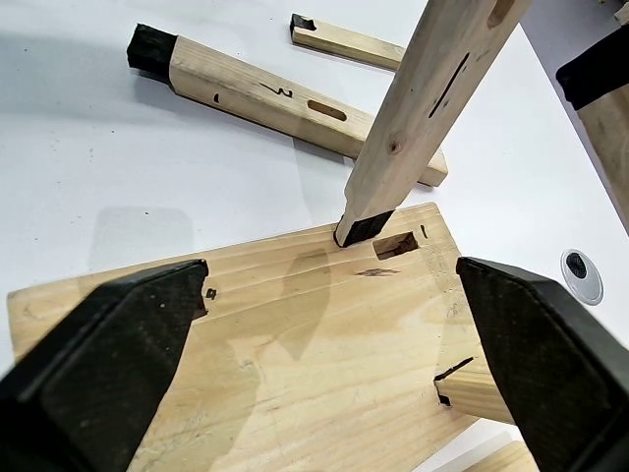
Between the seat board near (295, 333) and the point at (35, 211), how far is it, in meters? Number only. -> 0.152
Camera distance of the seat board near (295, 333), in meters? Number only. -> 0.156
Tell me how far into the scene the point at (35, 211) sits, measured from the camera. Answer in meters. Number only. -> 0.158
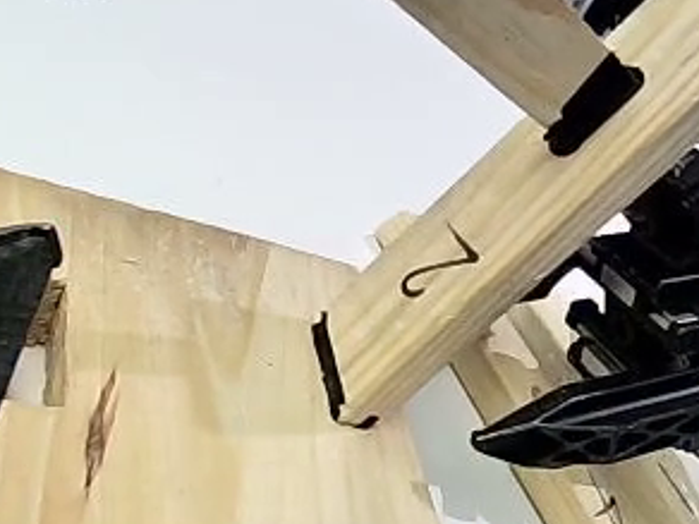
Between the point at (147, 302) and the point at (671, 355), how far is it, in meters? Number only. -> 0.169
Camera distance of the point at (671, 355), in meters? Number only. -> 0.242
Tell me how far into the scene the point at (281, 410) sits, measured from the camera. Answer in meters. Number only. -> 0.206
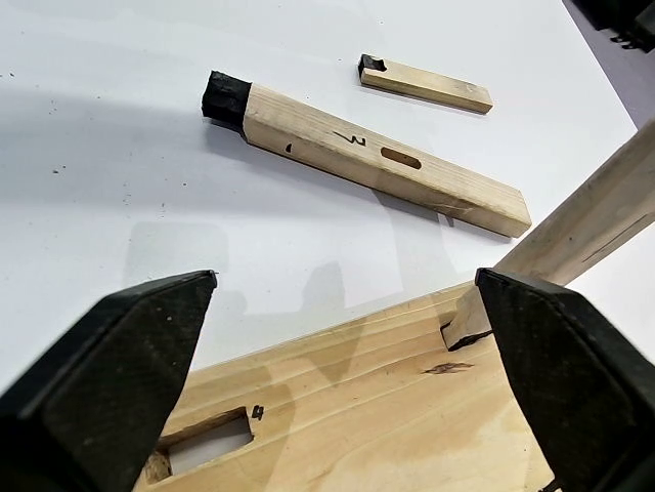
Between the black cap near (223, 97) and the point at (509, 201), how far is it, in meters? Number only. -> 0.219
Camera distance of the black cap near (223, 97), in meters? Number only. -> 0.198
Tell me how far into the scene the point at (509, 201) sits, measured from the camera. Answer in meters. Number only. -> 0.243
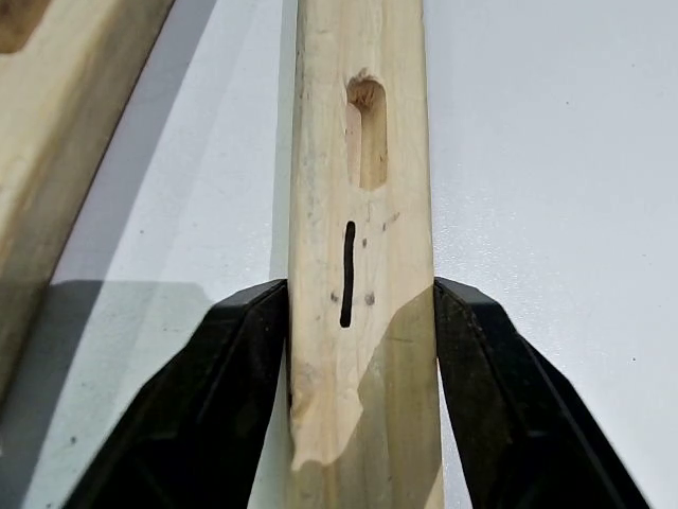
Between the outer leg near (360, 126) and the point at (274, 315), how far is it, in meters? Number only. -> 0.067
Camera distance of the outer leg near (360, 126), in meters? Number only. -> 0.106
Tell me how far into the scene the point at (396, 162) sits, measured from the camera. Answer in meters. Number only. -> 0.099
